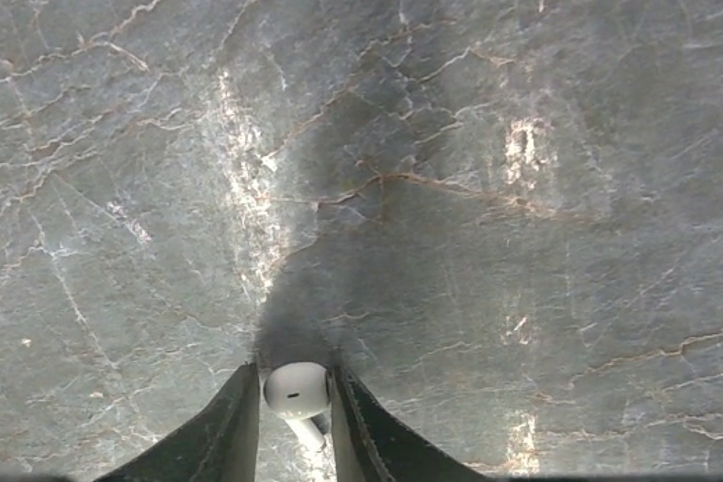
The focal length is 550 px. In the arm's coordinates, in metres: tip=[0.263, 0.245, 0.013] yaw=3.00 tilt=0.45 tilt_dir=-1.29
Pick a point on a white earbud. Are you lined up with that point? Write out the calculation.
White earbud: pixel (297, 387)
Where the gripper would land: (295, 378)
Error right in the image: about 0.001 m
Error up in the image: about -0.001 m
Image right, in the arm's axes = (cos(yaw), sin(yaw)) = (cos(3.00), sin(3.00)) = (-0.990, 0.141)
Image up, in the arm's axes = (-sin(yaw), cos(yaw)) = (-0.141, -0.990)
Move = error right * image right + error up * image up = 0.001 * (-0.990, 0.141) + (-0.001) * (-0.141, -0.990) = (-0.001, 0.001) m
Target = tip + move = (0.263, 0.245) + (-0.001, 0.001) = (0.262, 0.246) m
Distance to move = sqrt((-0.001)^2 + 0.001^2) = 0.001 m
Lined up (within 0.02 m)? 0.001 < 0.02, so yes
